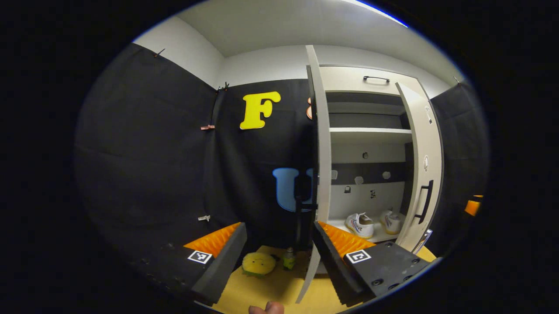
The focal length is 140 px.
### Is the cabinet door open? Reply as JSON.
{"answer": "yes"}

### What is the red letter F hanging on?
The F is yellow; it's on black fabric.

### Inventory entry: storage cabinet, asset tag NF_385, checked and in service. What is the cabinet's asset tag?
The cabinet's asset tag is NF_385.

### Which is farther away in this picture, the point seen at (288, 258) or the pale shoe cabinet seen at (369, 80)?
Looks like the point seen at (288, 258).

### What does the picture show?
A fisheye view past two gripper fingers shows an open pale cabinet with shoes inside, beside black fabric with a yellow F and a blue letter on it.

